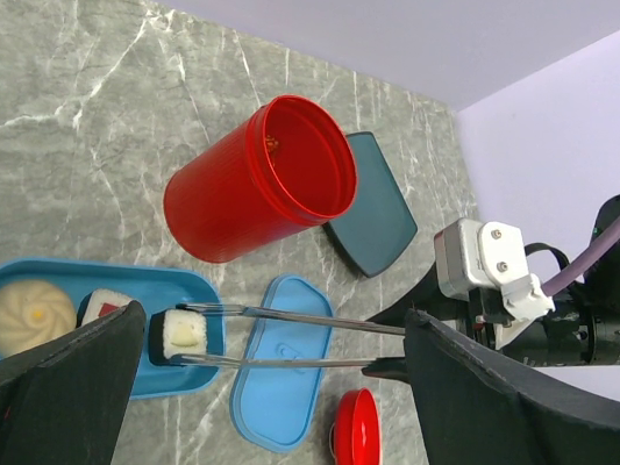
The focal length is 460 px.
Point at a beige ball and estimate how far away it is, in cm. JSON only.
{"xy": [27, 313], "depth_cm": 30.4}
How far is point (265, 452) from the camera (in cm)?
45.0
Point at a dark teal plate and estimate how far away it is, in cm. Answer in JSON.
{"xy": [370, 236], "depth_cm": 63.1}
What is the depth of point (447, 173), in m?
0.873
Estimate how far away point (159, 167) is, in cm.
44.6
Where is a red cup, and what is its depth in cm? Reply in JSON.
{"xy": [283, 197], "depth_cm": 33.8}
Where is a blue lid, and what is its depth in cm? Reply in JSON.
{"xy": [272, 400], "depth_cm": 46.2}
